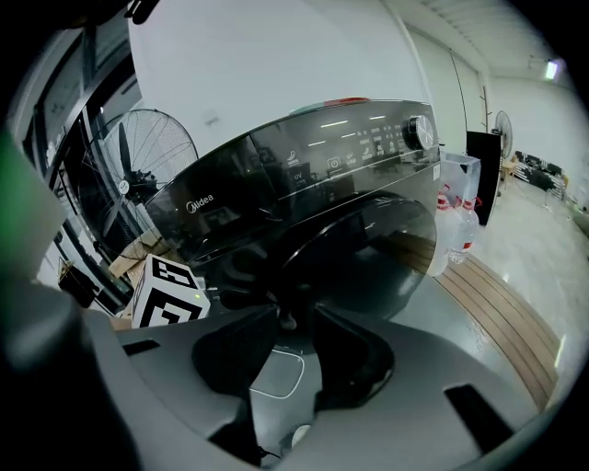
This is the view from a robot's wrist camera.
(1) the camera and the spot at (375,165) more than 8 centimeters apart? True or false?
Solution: true
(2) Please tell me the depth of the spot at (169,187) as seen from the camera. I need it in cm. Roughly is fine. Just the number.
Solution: 14
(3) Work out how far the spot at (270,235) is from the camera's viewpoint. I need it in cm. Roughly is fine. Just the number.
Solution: 20
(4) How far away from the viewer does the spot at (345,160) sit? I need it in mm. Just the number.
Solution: 165
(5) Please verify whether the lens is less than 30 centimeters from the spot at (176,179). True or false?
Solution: true
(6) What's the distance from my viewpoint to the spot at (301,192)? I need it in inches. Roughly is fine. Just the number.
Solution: 7
